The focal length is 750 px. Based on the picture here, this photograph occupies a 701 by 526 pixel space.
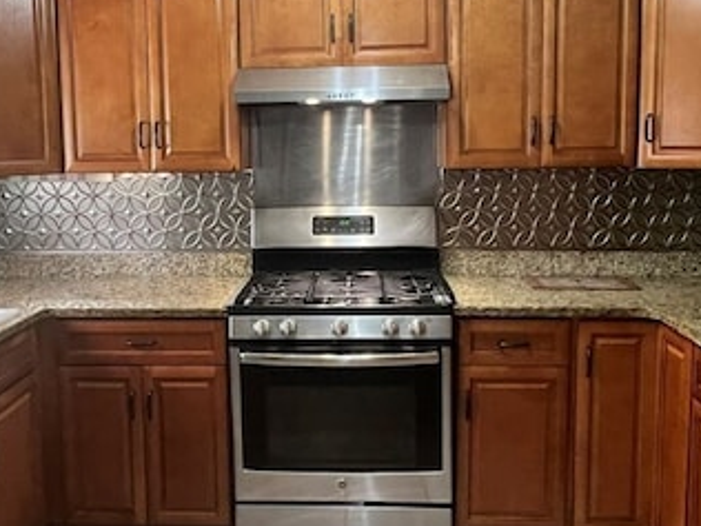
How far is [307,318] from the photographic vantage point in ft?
8.66

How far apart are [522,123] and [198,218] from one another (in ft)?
4.65

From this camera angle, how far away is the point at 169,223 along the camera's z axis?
3.26 metres

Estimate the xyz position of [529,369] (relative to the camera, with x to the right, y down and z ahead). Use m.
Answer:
(0.63, 0.37, 2.70)

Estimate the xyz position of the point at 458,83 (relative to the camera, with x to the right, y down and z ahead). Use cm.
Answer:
(42, -70, 290)

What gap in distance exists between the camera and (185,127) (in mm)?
2944

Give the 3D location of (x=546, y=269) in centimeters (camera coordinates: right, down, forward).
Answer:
(83, 2, 322)

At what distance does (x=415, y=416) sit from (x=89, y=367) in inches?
46.9

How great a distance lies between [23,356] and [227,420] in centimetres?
74

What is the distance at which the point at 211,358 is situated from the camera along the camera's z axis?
107 inches

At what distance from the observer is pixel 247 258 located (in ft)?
10.7

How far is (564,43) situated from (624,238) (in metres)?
0.89

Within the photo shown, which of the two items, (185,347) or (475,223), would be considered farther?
(475,223)

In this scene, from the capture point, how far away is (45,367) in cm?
272

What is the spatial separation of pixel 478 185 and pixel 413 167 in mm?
284

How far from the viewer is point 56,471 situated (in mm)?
2785

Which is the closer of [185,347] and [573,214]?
[185,347]

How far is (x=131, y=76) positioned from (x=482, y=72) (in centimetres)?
138

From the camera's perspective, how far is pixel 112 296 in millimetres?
2849

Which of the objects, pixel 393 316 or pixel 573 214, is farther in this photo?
pixel 573 214

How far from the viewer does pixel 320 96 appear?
9.19ft
